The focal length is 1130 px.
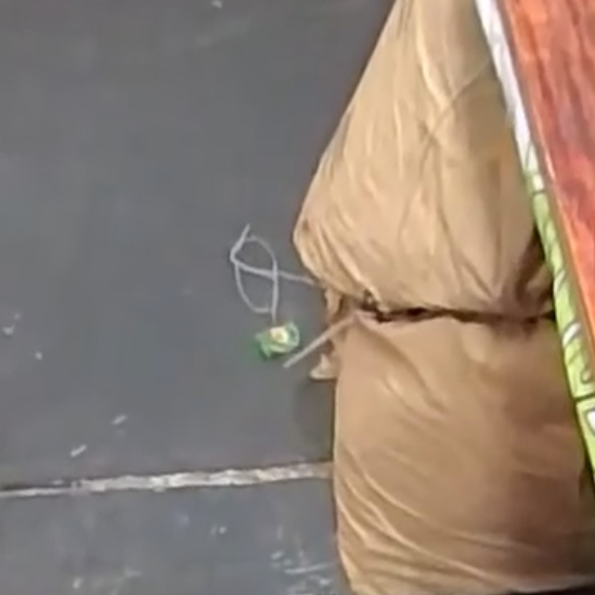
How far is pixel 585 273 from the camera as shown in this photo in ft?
1.645

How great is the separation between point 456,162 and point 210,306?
2.288 feet

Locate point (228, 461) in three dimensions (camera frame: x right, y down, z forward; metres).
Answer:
(-0.086, 0.206, 1.415)

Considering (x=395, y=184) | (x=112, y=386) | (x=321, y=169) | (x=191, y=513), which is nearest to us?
(x=395, y=184)

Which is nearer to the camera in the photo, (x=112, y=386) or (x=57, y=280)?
(x=112, y=386)

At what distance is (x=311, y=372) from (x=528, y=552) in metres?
0.457

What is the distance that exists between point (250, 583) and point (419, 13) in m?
0.661

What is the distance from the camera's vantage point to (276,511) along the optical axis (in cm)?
134.5

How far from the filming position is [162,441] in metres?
1.443

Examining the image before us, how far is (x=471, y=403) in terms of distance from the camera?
101.0 centimetres

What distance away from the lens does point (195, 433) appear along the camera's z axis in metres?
1.445

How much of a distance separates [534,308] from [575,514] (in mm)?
229

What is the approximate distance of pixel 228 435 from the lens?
1.443 meters

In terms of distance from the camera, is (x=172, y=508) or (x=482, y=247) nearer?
(x=482, y=247)

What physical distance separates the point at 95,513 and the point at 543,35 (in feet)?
3.009

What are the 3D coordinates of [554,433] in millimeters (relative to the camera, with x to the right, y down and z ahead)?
(221, 117, 957)

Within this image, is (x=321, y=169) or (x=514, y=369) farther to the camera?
(x=321, y=169)

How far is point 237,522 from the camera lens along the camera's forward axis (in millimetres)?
1343

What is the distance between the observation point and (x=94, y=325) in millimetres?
1623

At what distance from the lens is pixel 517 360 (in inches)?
37.06

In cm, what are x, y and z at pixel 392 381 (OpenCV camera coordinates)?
(9.4, 8.3, 111.2)

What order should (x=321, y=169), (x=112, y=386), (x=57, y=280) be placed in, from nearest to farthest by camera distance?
(x=321, y=169)
(x=112, y=386)
(x=57, y=280)

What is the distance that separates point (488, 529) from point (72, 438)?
1.940 feet
